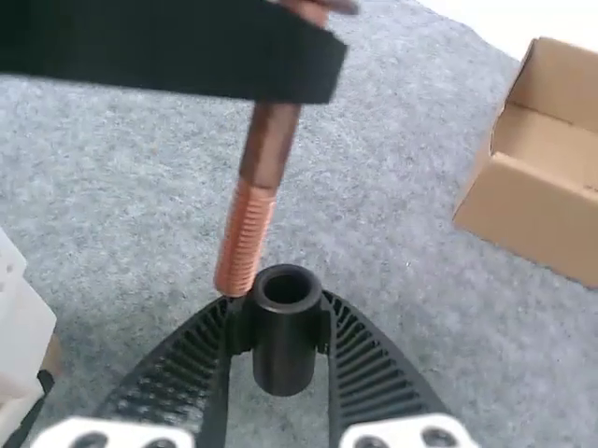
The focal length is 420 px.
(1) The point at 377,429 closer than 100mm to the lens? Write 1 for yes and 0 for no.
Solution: 1
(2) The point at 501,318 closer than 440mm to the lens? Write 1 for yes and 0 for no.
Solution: 1
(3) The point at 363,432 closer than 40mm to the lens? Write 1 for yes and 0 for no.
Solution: 0
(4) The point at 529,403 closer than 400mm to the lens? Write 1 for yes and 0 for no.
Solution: 1
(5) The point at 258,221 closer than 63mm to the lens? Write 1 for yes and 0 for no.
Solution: 0
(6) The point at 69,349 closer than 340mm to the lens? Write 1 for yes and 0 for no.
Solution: 1
